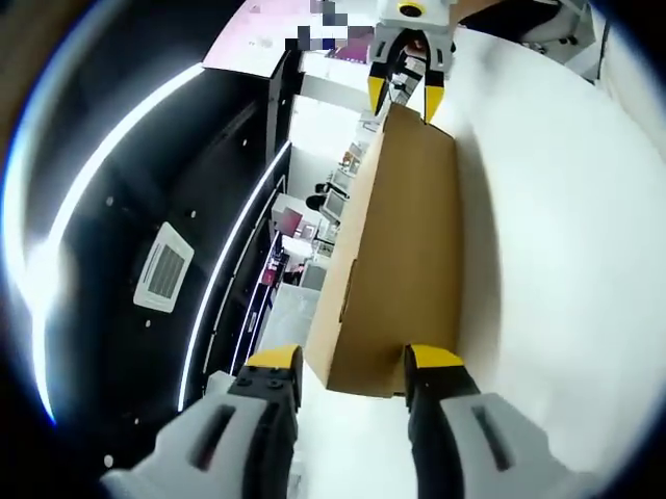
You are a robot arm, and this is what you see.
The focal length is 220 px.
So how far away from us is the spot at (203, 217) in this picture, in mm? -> Approx. 2723 mm.
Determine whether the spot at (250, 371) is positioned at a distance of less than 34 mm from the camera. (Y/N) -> N.
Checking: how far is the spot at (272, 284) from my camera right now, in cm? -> Approx. 341.6 cm.
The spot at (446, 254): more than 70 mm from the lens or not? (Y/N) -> Y.
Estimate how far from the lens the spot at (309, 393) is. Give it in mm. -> Approx. 614 mm.
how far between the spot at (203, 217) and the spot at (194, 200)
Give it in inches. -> Approx. 16.5 in.
